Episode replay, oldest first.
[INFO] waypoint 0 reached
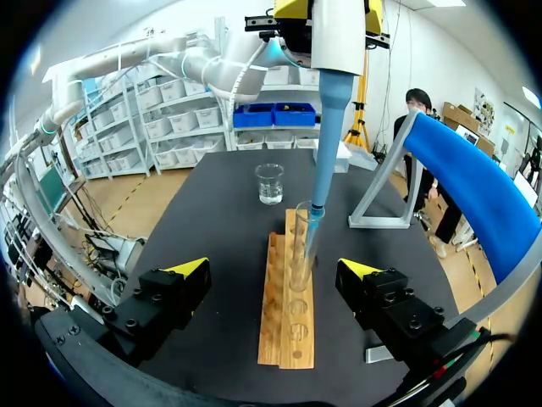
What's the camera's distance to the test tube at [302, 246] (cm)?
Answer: approx. 13.9 centimetres
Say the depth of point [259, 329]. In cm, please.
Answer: approx. 21.6 centimetres
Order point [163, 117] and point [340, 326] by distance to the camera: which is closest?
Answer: point [340, 326]
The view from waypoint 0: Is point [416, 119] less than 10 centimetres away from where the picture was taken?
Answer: no
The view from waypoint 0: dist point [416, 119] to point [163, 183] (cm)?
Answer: approx. 241.2 centimetres
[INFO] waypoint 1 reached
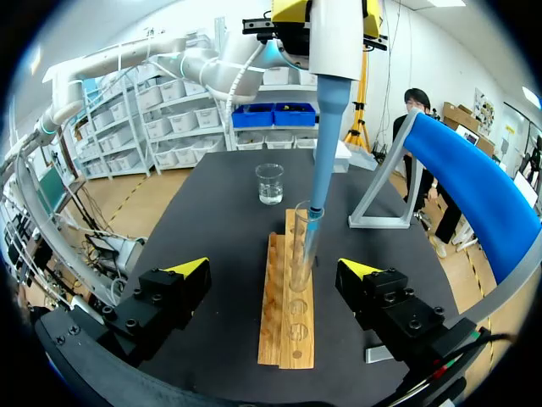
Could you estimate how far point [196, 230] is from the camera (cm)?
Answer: approx. 38.0 centimetres
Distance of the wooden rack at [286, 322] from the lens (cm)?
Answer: approx. 15.9 centimetres
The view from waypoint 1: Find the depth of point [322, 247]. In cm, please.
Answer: approx. 33.4 centimetres
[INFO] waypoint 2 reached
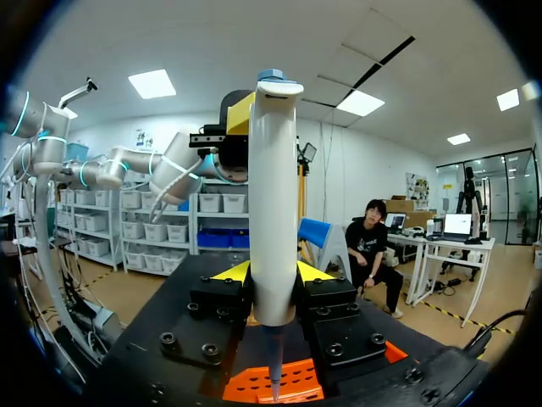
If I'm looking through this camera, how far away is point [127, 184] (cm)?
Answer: approx. 211.4 centimetres
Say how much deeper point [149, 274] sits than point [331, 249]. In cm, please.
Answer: approx. 154.9 centimetres
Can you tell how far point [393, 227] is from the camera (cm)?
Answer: approx. 191.3 centimetres
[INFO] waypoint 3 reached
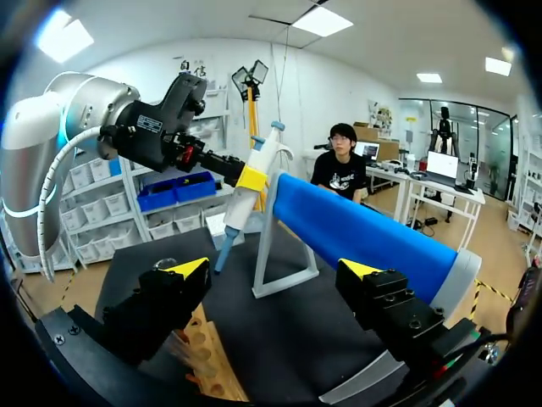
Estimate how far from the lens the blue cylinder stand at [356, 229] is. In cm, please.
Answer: approx. 14.3 centimetres
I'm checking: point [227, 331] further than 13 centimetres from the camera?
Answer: yes
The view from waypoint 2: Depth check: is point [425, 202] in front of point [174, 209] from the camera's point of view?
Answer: no
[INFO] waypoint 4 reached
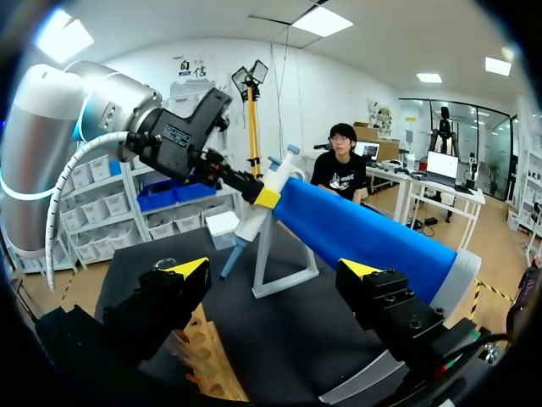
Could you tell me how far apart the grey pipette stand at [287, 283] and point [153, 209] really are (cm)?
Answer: approx. 166.7 centimetres
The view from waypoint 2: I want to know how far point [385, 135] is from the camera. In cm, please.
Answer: approx. 326.2 centimetres
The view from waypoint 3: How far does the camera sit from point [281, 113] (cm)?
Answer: approx. 245.3 centimetres
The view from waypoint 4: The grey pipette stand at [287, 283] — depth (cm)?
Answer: approx. 37.9 centimetres
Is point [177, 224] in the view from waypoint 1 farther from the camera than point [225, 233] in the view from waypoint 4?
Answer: no
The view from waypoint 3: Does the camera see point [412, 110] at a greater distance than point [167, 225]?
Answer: yes
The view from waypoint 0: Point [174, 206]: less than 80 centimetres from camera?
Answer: yes
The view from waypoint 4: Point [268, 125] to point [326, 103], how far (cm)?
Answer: approx. 127.7 centimetres
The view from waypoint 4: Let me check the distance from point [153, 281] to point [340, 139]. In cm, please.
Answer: approx. 130.4 centimetres
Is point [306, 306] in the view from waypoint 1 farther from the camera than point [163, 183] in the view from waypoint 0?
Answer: no
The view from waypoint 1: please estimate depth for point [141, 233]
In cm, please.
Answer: approx. 133.2 centimetres
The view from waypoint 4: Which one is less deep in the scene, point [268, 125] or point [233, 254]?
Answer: point [233, 254]
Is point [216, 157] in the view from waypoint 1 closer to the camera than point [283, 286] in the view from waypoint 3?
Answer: no
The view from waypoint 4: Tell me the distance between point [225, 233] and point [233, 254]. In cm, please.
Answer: approx. 29.0 centimetres
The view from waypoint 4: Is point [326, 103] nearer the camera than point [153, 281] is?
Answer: no
